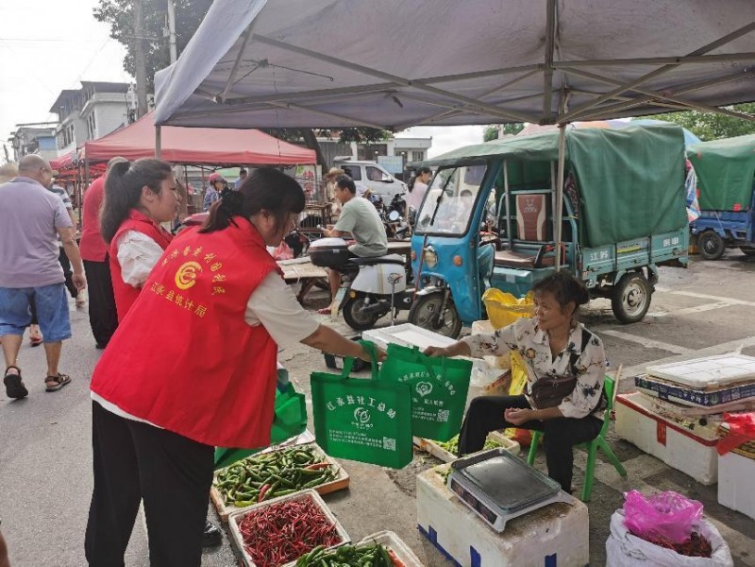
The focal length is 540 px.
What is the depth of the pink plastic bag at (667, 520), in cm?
229.3
